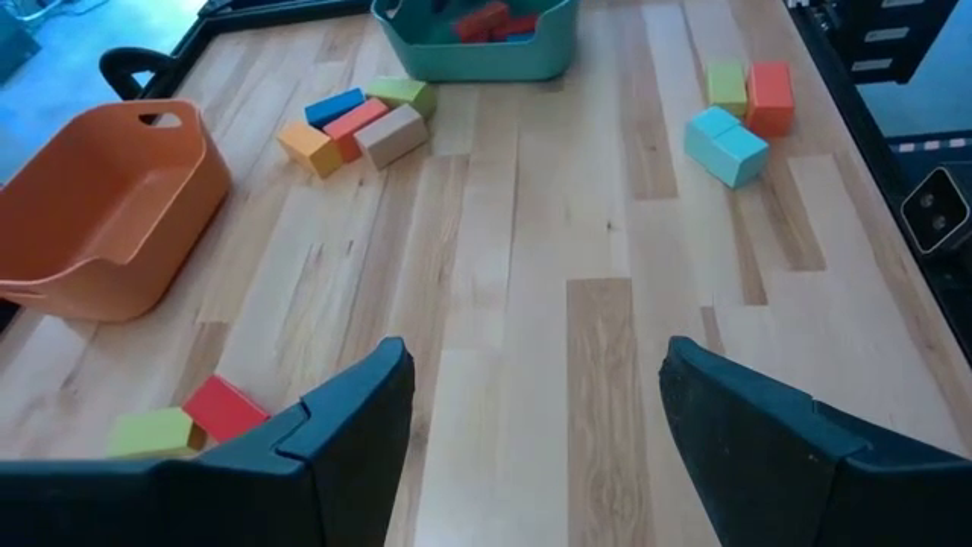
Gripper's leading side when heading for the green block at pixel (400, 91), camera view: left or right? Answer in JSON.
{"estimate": "left"}

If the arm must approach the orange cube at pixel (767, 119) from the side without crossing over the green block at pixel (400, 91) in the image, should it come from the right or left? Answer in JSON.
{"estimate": "right"}

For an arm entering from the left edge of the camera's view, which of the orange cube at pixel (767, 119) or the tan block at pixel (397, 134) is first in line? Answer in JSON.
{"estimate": "the tan block"}

